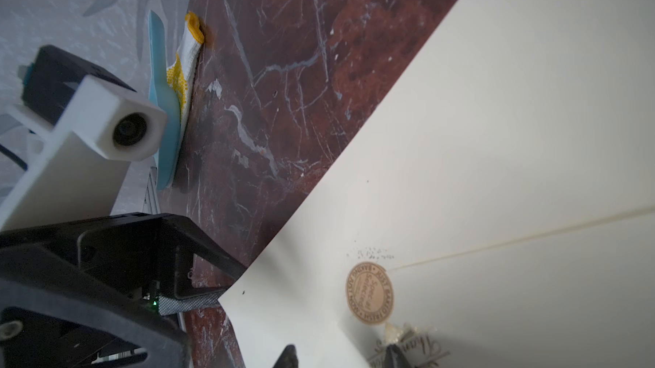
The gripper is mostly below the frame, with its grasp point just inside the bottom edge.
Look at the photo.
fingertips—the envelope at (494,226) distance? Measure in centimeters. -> I'd put it at 7.0cm.
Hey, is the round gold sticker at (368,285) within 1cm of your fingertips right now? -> no
